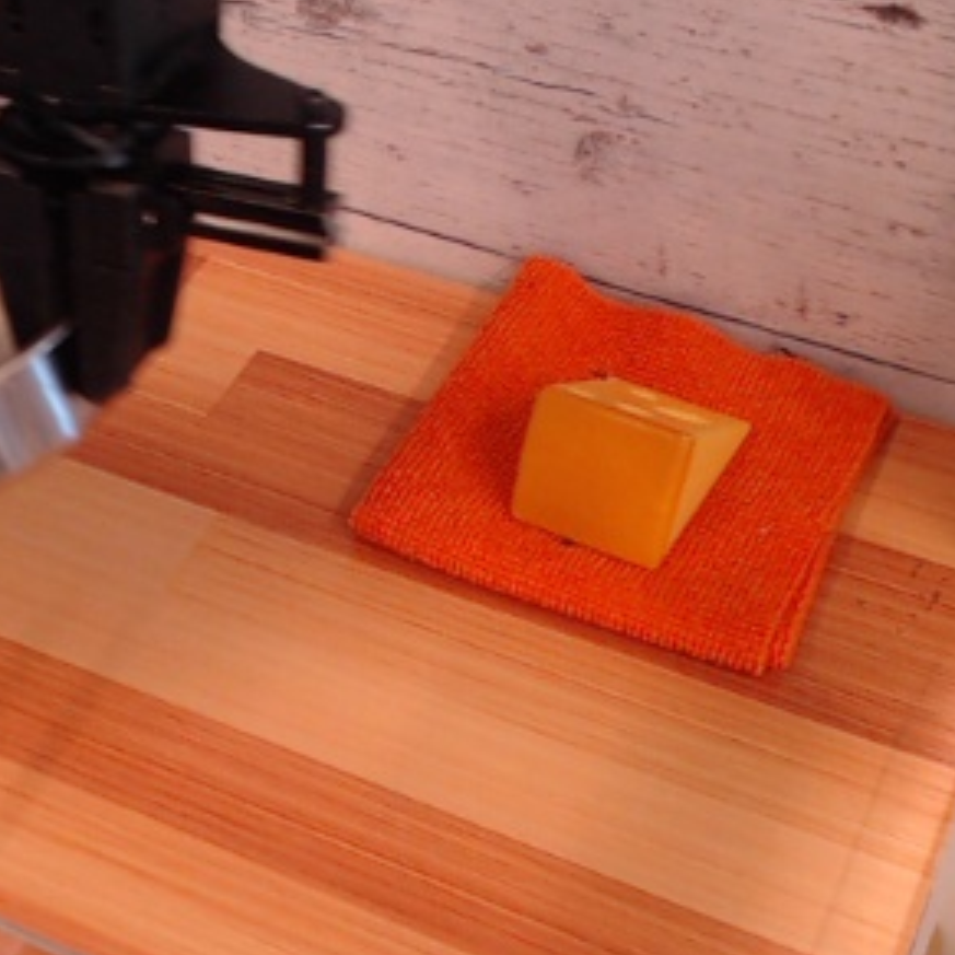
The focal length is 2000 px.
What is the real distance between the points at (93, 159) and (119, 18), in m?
0.039
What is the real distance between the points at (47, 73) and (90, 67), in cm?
0.9
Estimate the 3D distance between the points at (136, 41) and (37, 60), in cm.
2.0
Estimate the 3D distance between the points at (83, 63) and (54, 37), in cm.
0.7
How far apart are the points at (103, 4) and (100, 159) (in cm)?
4.0
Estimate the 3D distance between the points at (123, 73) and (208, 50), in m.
0.032
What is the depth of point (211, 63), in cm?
38.8
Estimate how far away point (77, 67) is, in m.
0.370
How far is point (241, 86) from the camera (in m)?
0.380
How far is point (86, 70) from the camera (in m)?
0.370
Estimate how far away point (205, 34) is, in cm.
39.5
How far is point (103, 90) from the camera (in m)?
0.371
